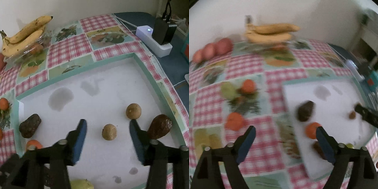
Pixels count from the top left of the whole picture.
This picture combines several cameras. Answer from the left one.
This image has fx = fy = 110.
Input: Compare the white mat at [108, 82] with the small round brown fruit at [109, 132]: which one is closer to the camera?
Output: small round brown fruit
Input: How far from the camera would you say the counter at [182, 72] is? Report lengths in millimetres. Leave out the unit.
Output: 221
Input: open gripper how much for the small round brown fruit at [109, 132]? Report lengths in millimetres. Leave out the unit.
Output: 23
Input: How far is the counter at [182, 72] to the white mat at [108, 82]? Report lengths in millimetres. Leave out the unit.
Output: 195
